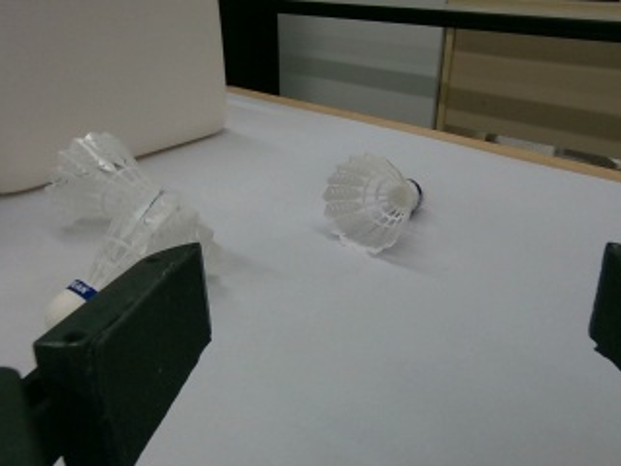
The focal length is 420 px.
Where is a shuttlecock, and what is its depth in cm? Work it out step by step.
Pixel: (373, 199)
Opposite edges: (342, 238), (393, 166)
Apparent span = √((393 − 342)² + (238 − 166)²) = 88 px
Real span ≈ 5.9 cm
Depth = focal length × real span ÷ apparent span = 420 × 5.9 ÷ 88 = 28.2 cm
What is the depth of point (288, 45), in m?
1.736
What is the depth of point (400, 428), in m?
0.165
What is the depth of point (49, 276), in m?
0.241
